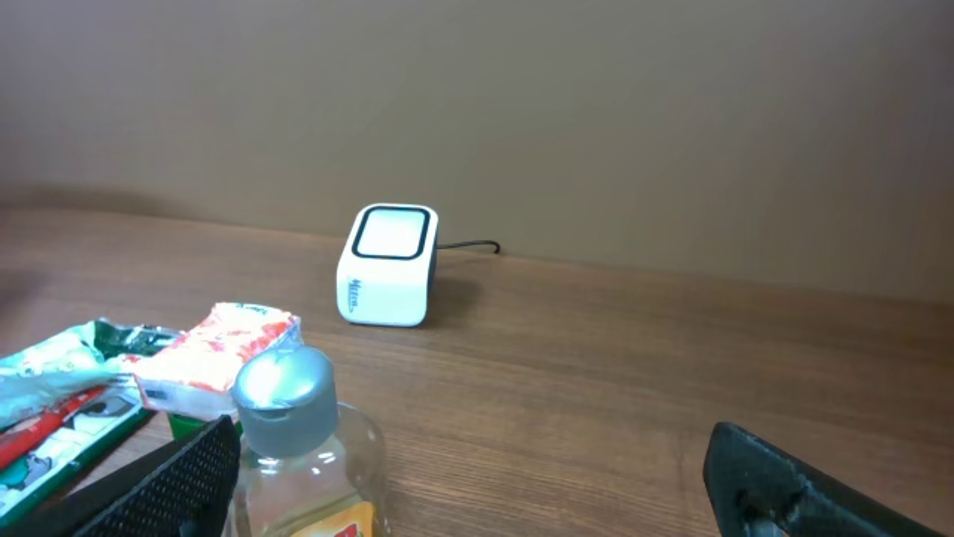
How much must you move, and which ways, to put your fingers on the yellow bottle at column 309, row 487? Roughly is fine.
Left: 55 millimetres; down: 64 millimetres; forward: 45 millimetres
